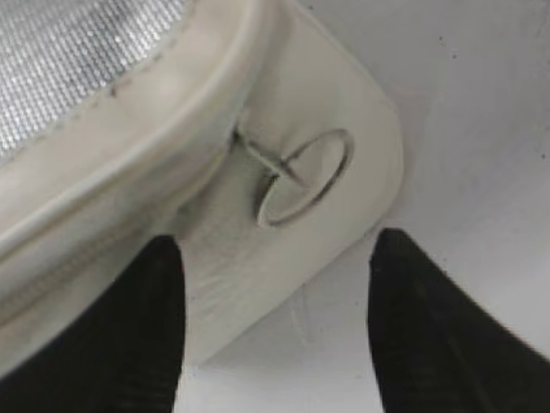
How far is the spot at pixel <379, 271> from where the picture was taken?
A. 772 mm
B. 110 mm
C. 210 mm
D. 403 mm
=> B
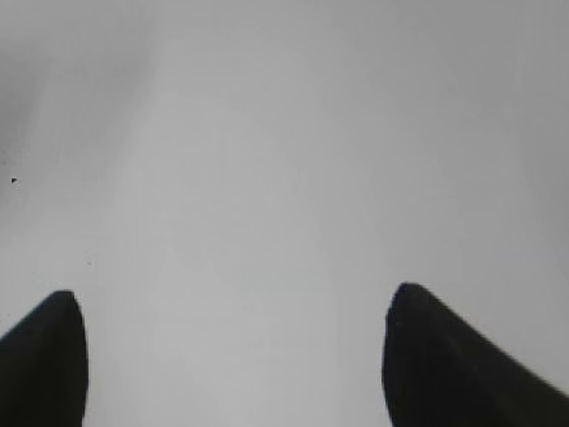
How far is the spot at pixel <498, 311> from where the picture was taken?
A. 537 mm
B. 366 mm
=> B
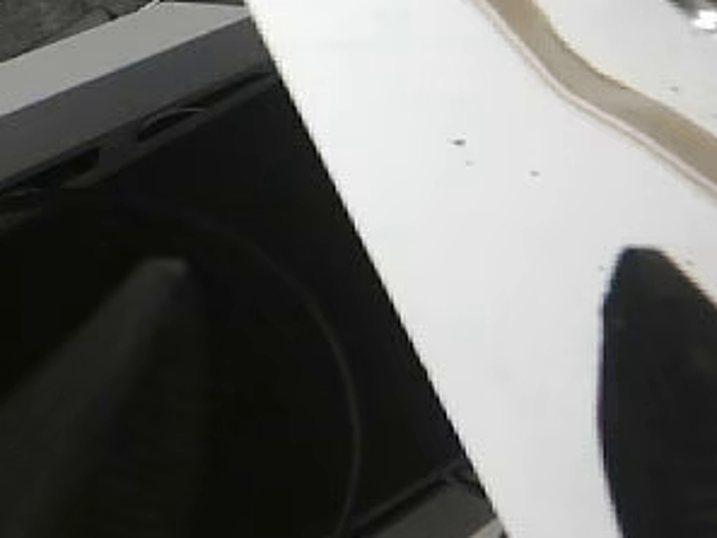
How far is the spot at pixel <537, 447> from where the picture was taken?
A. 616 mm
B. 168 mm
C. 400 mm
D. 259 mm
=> D
